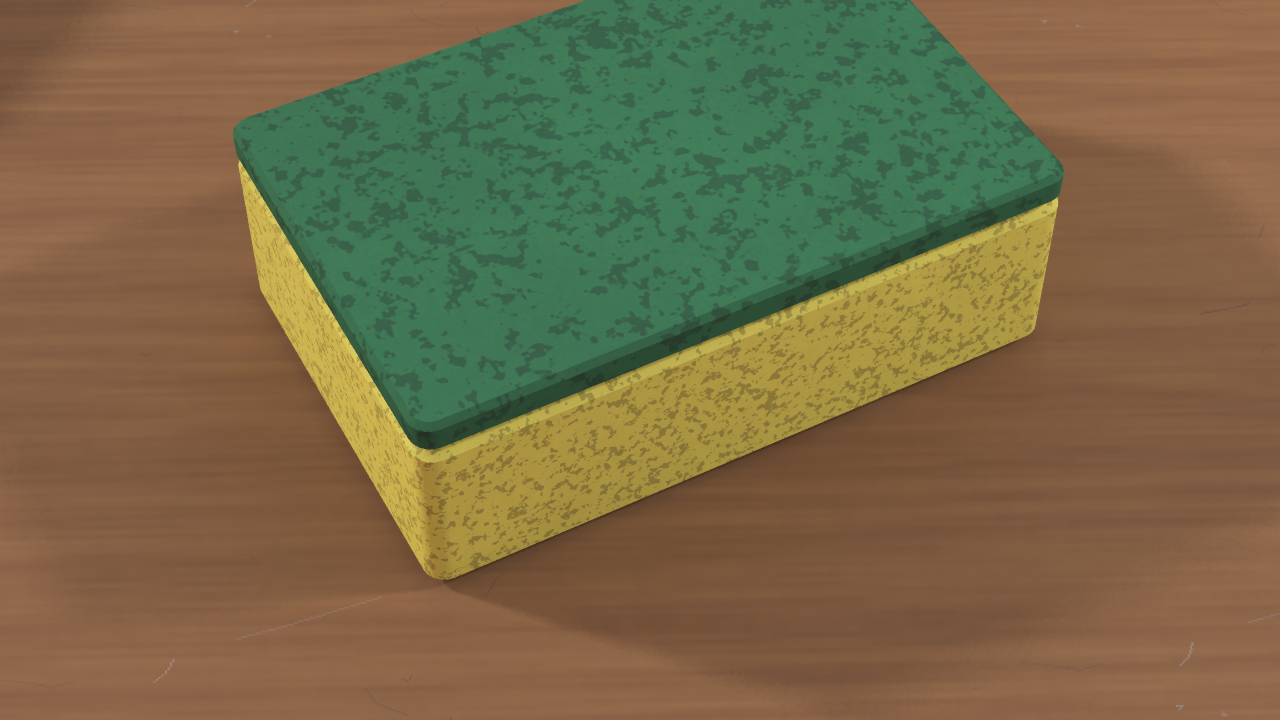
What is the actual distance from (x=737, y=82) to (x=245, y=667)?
122 millimetres

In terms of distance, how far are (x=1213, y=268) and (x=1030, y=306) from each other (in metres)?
0.040

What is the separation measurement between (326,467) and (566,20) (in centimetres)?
8.4

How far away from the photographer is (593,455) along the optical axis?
14.29 inches

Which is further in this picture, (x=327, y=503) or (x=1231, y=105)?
(x=1231, y=105)

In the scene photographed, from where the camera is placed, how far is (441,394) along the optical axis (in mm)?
343

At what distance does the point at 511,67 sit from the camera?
0.389 metres

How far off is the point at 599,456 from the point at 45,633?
8.9 cm

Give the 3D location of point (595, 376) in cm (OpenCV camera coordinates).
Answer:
(-0.7, 0.2, 35.0)

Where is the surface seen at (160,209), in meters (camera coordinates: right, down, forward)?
(-0.085, -0.027, 0.423)

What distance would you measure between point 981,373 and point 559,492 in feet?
0.258

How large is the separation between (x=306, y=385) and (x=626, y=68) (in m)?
0.075

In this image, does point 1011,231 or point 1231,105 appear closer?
point 1011,231

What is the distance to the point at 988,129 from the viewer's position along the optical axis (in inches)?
14.95

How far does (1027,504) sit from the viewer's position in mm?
379

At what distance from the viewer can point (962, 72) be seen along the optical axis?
1.275ft

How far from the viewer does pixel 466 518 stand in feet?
1.175

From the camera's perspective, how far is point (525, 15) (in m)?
0.457

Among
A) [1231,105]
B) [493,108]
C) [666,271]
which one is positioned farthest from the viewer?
[1231,105]

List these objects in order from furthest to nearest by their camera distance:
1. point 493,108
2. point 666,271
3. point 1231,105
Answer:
point 1231,105 → point 493,108 → point 666,271

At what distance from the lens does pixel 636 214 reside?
367 millimetres

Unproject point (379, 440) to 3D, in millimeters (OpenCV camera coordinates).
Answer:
(-40, 12, 363)

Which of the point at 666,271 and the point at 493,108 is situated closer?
the point at 666,271
